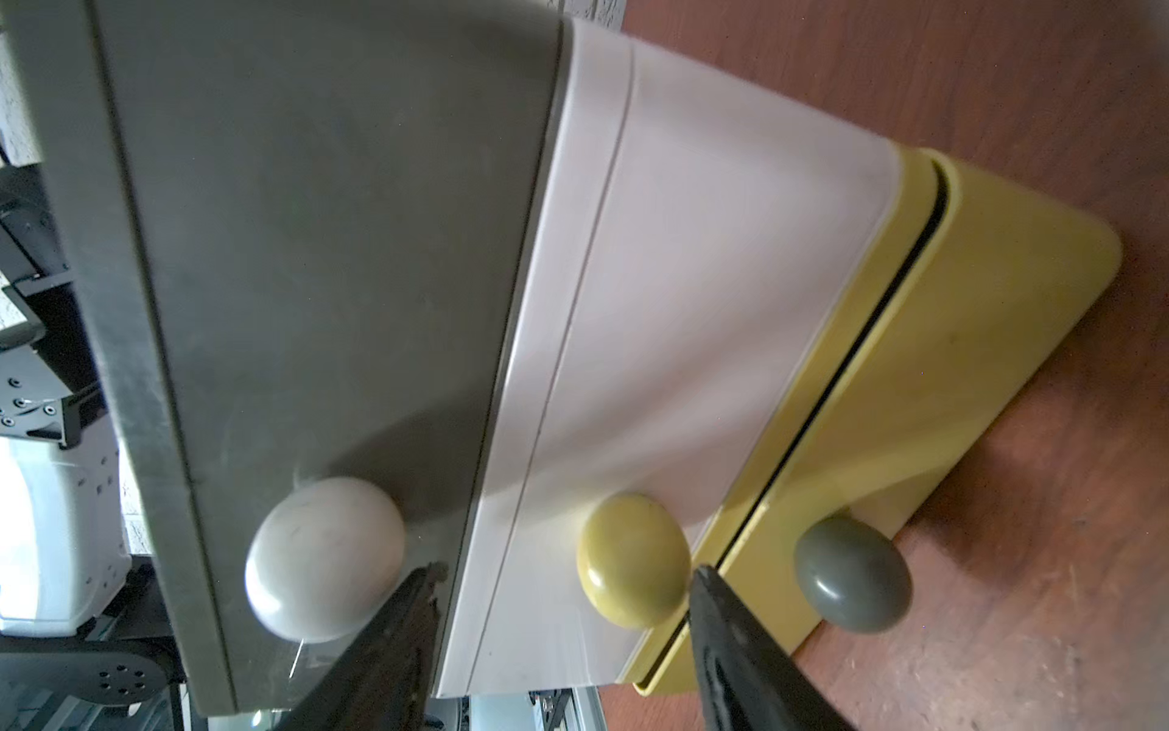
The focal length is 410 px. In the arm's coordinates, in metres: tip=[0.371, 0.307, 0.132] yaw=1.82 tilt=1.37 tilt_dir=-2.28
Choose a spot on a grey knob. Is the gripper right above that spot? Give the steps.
Grey knob: pixel (851, 572)
Spot straight below the gripper: (808, 593)
Offset right in the picture: about 0.012 m
Offset up in the picture: about 0.005 m
Picture right, in the arm's axes = (cos(yaw), sin(yaw)) = (cos(1.82), sin(1.82)) = (-0.247, 0.969)
Picture up, in the arm's axes = (-sin(yaw), cos(yaw)) = (-0.969, -0.247)
Move = offset right * picture right + offset up * picture up = 0.012 * (-0.247, 0.969) + 0.005 * (-0.969, -0.247) = (-0.008, 0.010) m
New position = tip + move = (0.371, 0.307) + (-0.008, 0.010) = (0.363, 0.317) m
Distance to move = sqrt((-0.008)^2 + 0.010^2) = 0.013 m
Lined up (within 0.02 m)? 0.013 < 0.02, so yes
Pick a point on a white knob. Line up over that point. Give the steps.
White knob: pixel (322, 557)
Spot straight below the gripper: (808, 593)
Offset right in the picture: about 0.012 m (measured in the arm's xy plane; from this camera angle, the point appears left of the landing spot)
Offset up in the picture: about 0.005 m
Picture right, in the arm's axes = (cos(yaw), sin(yaw)) = (cos(1.82), sin(1.82)) = (-0.247, 0.969)
Picture up, in the arm's axes = (-sin(yaw), cos(yaw)) = (-0.969, -0.247)
Move = offset right * picture right + offset up * picture up = 0.012 * (-0.247, 0.969) + 0.005 * (-0.969, -0.247) = (-0.008, 0.010) m
New position = tip + move = (0.371, 0.307) + (-0.008, 0.010) = (0.363, 0.317) m
Distance to move = sqrt((-0.008)^2 + 0.010^2) = 0.013 m
Lined up to begin with (within 0.02 m)? 0.013 < 0.02, so yes
